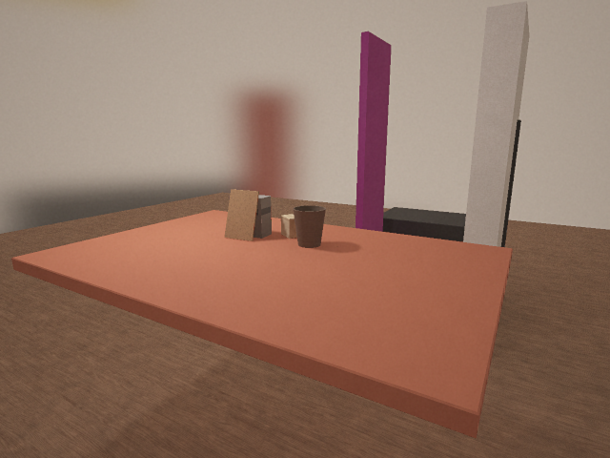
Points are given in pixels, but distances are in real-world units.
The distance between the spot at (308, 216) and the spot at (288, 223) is 11.7 cm.
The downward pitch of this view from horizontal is 14 deg.
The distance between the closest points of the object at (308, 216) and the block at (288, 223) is 3.7 cm.
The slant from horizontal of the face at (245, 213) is 72 deg.
